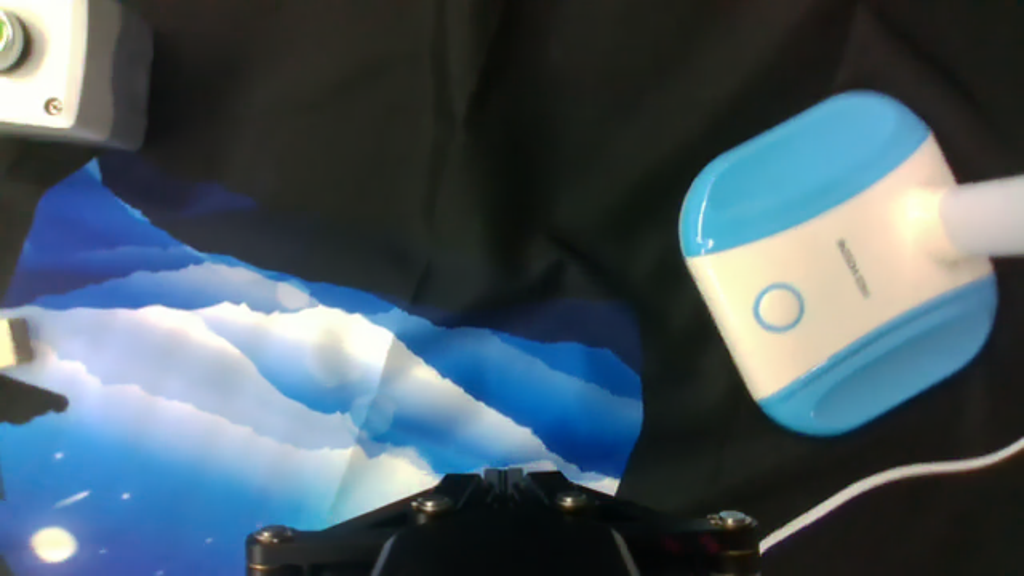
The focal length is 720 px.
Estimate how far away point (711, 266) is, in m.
0.402
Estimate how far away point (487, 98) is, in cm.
40.1
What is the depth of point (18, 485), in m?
0.394
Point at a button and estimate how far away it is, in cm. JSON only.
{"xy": [781, 308], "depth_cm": 39.6}
